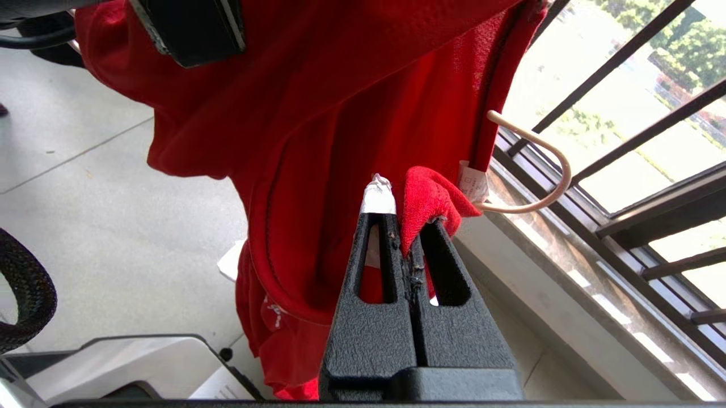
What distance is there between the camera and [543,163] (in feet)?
2.750

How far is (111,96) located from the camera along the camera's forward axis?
3.469 ft

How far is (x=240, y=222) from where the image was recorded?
99.3 cm

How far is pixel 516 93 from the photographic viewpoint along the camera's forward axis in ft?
2.685

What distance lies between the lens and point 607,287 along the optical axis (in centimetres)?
83.0
